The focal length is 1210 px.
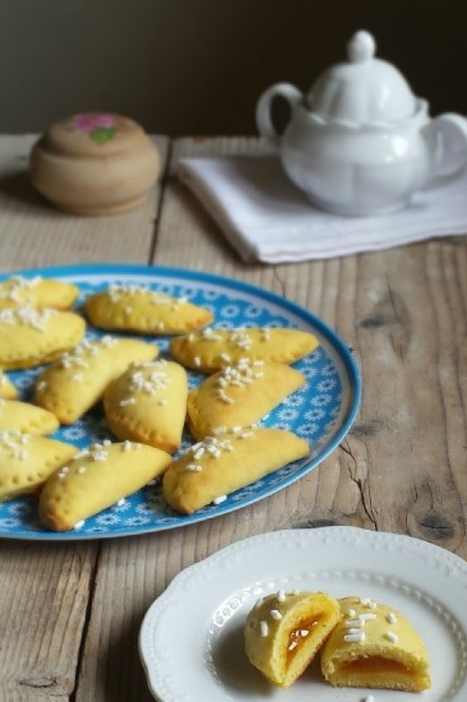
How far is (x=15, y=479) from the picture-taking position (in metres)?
0.95

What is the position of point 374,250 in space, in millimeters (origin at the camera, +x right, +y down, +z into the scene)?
(162, -115, 1394)

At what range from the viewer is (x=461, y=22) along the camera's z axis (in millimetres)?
2240

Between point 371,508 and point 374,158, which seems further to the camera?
point 374,158

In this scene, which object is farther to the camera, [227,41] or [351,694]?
[227,41]

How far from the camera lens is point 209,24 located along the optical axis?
2287 millimetres

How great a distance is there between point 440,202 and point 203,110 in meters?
0.99

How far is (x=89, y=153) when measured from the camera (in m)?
1.45

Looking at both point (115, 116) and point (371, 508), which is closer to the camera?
point (371, 508)

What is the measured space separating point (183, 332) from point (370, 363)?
0.62ft

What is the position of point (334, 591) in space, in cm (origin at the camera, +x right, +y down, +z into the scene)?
(7, 17, 83)

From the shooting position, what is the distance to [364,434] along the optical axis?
3.45ft

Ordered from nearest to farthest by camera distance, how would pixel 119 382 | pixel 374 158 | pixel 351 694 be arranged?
1. pixel 351 694
2. pixel 119 382
3. pixel 374 158

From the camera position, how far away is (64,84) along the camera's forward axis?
2.37 m

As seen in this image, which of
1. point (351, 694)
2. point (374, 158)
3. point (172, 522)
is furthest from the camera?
point (374, 158)

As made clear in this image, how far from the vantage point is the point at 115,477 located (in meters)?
0.94

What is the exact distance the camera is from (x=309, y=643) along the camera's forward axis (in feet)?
2.50

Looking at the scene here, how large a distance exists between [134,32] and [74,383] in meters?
1.38

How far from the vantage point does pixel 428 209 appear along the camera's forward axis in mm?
1464

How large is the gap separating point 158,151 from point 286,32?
0.71 meters

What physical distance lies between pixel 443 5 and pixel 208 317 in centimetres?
124

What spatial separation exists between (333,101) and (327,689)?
0.82 meters

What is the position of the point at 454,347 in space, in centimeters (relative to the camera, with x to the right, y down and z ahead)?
(22, 0, 119)
